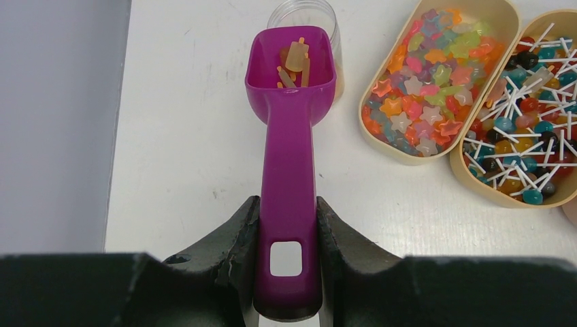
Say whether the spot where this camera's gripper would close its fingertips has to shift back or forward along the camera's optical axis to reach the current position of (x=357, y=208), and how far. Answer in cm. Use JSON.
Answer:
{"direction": "forward", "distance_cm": 18.0}

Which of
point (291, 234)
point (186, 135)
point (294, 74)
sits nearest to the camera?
point (291, 234)

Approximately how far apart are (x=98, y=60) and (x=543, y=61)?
586 millimetres

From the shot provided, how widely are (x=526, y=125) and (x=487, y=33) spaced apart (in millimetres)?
111

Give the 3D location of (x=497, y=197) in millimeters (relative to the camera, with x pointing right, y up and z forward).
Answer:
(190, -29, 271)

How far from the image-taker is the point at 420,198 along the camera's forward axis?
31.5 cm

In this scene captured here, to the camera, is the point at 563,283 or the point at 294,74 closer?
the point at 563,283

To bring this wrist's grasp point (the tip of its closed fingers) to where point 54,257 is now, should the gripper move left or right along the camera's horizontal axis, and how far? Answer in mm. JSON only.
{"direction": "left", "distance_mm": 26}

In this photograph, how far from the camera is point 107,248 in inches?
15.69

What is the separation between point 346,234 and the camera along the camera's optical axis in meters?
0.093

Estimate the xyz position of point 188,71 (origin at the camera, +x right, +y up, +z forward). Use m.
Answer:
(-0.148, 0.135, 0.419)

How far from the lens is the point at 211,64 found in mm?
411

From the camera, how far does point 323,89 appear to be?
171mm

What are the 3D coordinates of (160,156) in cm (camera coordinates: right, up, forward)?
(-18.1, 1.4, 40.4)

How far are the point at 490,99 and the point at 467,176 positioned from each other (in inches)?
3.38

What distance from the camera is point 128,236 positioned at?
393 mm

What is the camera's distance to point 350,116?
1.149ft

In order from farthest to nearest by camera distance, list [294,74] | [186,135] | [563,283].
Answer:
[186,135] → [294,74] → [563,283]

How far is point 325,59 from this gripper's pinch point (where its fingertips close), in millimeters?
120

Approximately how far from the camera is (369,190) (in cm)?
32.9

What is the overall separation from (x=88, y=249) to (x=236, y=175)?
0.250 m

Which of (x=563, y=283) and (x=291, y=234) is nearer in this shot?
(x=563, y=283)

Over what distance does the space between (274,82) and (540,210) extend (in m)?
0.286

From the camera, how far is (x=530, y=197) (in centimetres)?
26.6

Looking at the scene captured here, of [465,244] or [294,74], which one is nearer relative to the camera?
[294,74]

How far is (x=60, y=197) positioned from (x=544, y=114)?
581mm

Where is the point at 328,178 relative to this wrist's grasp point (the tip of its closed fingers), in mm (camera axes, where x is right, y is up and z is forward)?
(44, 4, 193)
